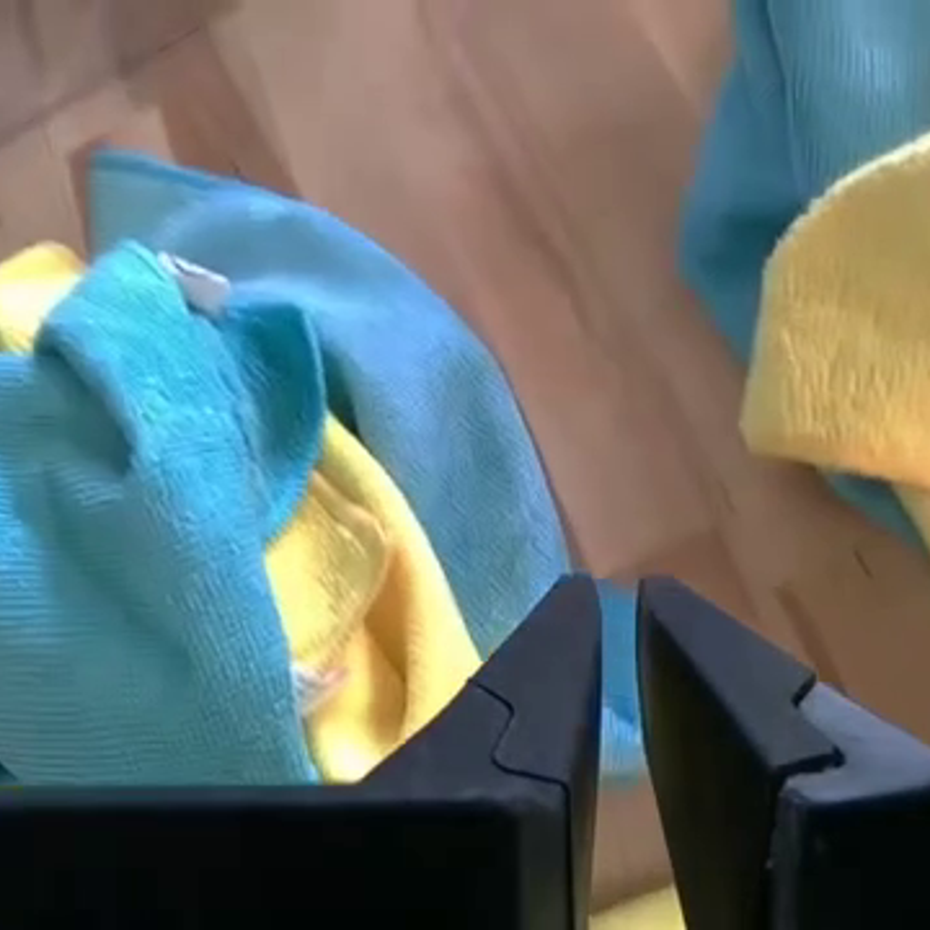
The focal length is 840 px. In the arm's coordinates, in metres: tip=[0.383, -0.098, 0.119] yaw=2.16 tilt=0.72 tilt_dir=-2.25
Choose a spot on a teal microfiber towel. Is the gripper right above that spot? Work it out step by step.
Teal microfiber towel: pixel (27, 505)
Going straight down, the gripper lands at: (705, 677)
Gap right in the image: about -0.142 m
Gap up in the image: about 0.034 m
Image right, in the arm's axes = (cos(yaw), sin(yaw)) = (cos(2.16), sin(2.16)) = (-0.556, 0.831)
Image up, in the arm's axes = (-sin(yaw), cos(yaw)) = (-0.831, -0.556)
Move = gap right * image right + gap up * image up = -0.142 * (-0.556, 0.831) + 0.034 * (-0.831, -0.556) = (0.051, -0.137) m
New position = tip + move = (0.383, -0.098) + (0.051, -0.137) = (0.434, -0.235) m
Distance to move = sqrt(0.051^2 + (-0.137)^2) = 0.146 m
Lined up (within 0.02 m)? 0.146 >= 0.02, so no
